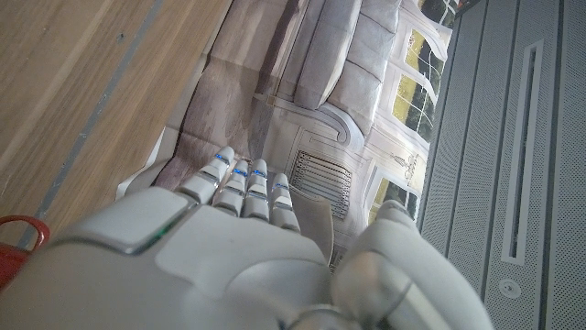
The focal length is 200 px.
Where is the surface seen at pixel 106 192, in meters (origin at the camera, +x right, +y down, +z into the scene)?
(-0.379, 0.042, 0.421)

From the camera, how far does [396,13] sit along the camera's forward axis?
2.413ft

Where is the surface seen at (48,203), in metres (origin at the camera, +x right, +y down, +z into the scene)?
(-0.344, 0.044, 0.291)

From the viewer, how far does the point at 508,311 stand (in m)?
0.920

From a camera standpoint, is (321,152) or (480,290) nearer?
(321,152)

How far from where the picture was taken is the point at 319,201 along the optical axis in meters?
0.602

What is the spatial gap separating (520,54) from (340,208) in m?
1.655

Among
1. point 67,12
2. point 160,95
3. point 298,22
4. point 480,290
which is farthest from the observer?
point 480,290

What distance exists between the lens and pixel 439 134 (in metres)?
1.562

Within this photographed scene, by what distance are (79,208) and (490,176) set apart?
173.7cm

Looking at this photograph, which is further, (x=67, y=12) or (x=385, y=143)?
(x=385, y=143)

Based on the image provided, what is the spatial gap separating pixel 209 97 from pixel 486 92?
176.5 centimetres

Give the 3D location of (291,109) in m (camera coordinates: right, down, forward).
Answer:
(0.007, -0.166, 0.603)

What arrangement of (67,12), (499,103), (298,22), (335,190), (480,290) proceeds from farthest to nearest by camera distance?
(499,103) → (480,290) → (298,22) → (335,190) → (67,12)

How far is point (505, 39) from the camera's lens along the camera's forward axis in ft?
4.534

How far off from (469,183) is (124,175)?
66.47 inches

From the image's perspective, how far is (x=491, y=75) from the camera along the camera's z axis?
137.8cm

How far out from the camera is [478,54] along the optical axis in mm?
1518

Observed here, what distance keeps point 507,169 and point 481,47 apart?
0.972 m

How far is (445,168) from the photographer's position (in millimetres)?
1422

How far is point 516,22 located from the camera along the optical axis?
4.465 feet

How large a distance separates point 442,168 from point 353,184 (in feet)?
3.973
